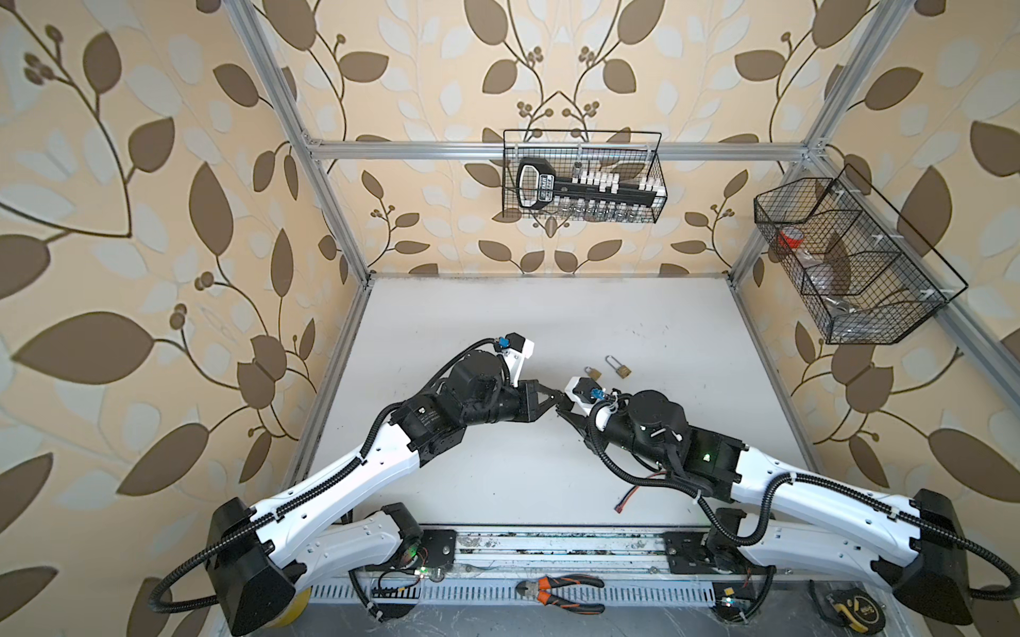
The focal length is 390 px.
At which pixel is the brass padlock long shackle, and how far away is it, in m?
(623, 371), 1.006 m
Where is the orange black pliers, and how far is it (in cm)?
(539, 589), 70.7 cm
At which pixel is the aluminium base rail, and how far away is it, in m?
(626, 565), 0.739 m
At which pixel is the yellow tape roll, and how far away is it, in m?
(301, 601), 0.704 m
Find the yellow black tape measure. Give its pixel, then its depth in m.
(860, 610), 0.665 m
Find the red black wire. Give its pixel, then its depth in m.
(618, 509), 0.805 m
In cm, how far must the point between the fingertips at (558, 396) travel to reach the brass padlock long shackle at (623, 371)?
35.9
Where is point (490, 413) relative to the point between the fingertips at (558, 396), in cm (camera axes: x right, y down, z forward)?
-11.4, 0.3, -10.5
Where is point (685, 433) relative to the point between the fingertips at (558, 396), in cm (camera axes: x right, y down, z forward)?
16.9, 2.3, -14.4
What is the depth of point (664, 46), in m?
0.78
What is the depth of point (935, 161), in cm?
65.9
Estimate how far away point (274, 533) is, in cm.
40.9
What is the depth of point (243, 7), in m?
0.72
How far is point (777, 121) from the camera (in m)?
0.90
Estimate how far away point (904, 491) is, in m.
0.71
